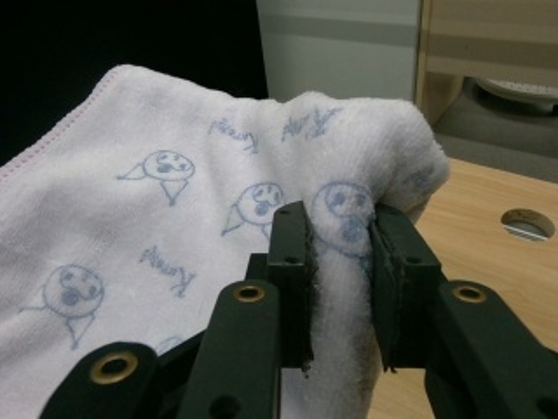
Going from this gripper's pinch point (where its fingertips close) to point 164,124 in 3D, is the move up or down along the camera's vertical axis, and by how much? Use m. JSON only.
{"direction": "up", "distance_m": 0.043}

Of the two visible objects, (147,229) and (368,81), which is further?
(368,81)

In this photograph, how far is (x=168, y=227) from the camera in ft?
0.420

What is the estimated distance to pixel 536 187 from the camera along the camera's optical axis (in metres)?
0.413

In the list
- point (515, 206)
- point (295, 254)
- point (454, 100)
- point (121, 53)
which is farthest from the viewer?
point (454, 100)

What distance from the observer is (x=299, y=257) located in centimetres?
7.7

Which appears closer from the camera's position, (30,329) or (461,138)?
(30,329)

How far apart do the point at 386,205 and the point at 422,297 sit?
0.036 meters

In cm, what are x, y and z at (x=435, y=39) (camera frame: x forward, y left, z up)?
(126.9, -53.9, 58.7)

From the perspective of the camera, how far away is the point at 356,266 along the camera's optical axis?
8.7 centimetres

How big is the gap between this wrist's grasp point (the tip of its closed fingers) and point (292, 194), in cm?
1.6

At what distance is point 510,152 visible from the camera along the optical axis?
1401 mm

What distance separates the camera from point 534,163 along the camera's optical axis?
1.332 m

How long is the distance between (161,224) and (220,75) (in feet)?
4.390

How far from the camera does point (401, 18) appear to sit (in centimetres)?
127.3

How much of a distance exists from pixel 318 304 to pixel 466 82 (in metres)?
2.165

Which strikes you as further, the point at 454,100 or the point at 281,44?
the point at 454,100

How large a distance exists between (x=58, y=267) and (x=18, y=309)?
0.016m

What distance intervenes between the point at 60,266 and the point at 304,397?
8.9 centimetres

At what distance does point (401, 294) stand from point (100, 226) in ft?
0.343

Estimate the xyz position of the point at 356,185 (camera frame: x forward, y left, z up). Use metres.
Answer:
(0.091, -0.019, 0.006)

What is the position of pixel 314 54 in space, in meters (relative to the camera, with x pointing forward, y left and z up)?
(1.527, -0.147, 0.626)

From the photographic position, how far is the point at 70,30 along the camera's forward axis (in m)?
0.945

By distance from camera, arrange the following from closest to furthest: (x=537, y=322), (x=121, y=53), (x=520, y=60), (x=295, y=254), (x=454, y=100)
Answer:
(x=295, y=254) < (x=537, y=322) < (x=121, y=53) < (x=520, y=60) < (x=454, y=100)

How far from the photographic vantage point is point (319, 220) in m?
0.090

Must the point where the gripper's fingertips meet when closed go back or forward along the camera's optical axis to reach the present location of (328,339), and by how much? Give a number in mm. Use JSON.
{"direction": "back", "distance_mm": 27}

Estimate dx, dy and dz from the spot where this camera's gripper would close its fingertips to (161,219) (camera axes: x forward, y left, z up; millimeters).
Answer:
(20, 56, 3)
